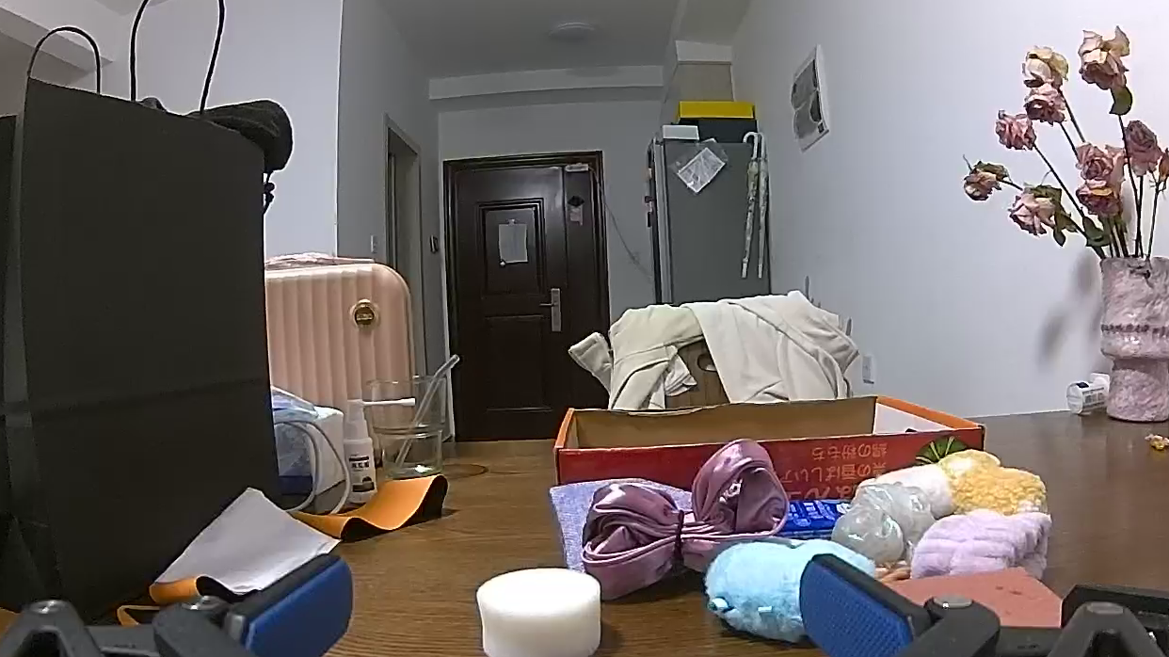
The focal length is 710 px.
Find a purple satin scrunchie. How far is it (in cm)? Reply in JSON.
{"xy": [635, 538], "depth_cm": 38.9}
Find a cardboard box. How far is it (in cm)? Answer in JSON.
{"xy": [824, 449], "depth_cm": 47.5}
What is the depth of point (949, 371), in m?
1.591
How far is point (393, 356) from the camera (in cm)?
78.0
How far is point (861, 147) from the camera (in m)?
2.029
